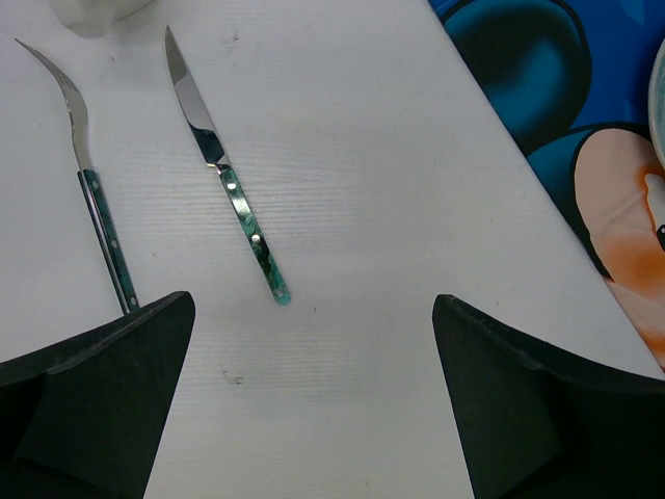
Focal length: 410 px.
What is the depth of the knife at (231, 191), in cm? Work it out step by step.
True size ≈ 22.3 cm
Opposite edges: (165, 45), (282, 304)
Apparent size = √((282 − 165)² + (304 − 45)²) = 284 px
Distance from the camera = focal length × true size ÷ apparent size = 410 × 22.3 ÷ 284 = 32.2 cm
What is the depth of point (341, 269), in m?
0.34
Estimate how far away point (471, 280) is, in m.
0.35
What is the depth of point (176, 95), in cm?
31.5
